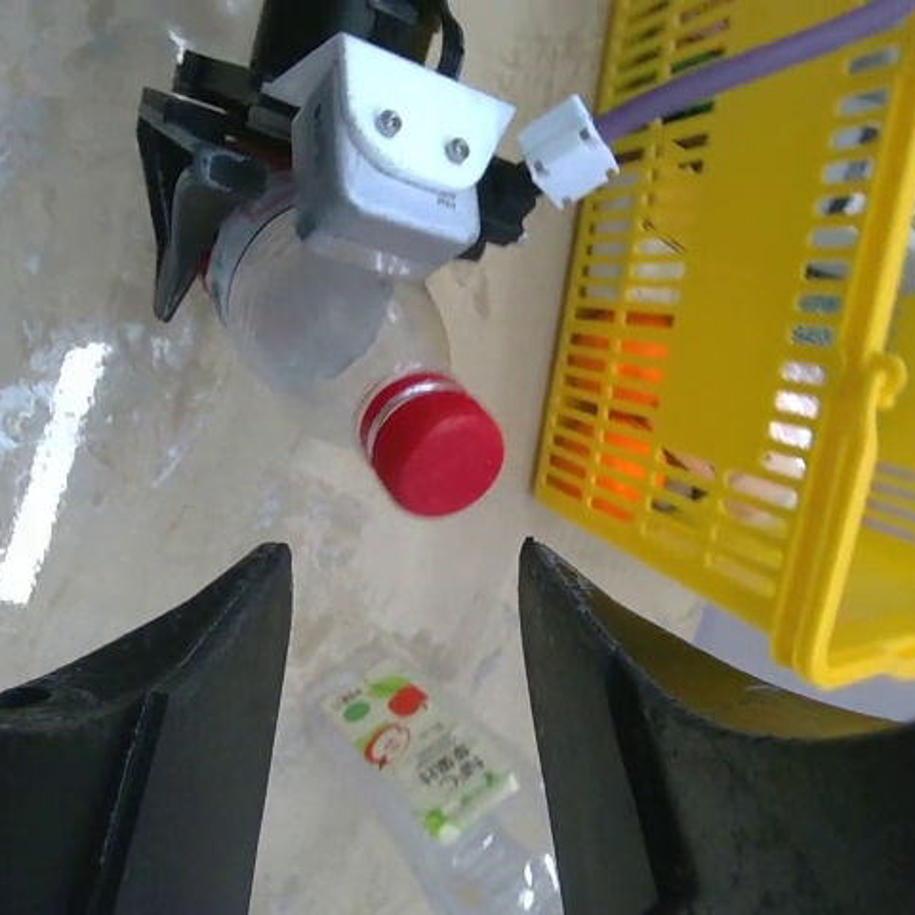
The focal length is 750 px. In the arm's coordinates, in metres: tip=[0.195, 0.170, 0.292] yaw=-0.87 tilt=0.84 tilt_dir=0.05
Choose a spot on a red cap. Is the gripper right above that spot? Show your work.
Red cap: pixel (439, 448)
Going straight down, the gripper lands at: (93, 391)
Error right in the image: about 0.023 m
Error up in the image: about 0.016 m, ignoring height (the point only appears below the landing spot because of the viewpoint)
Image right, in the arm's axes = (cos(yaw), sin(yaw)) = (cos(-0.87), sin(-0.87)) = (0.645, -0.764)
Image up, in the arm's axes = (-sin(yaw), cos(yaw)) = (0.764, 0.645)
Move = error right * image right + error up * image up = 0.023 * (0.645, -0.764) + 0.016 * (0.764, 0.645) = (0.027, -0.007) m
Goal = tip + move = (0.195, 0.170) + (0.027, -0.007) = (0.222, 0.163) m
Distance to move = sqrt(0.027^2 + (-0.007)^2) = 0.028 m
Lined up (within 0.02 m)? 0.028 >= 0.02, so no
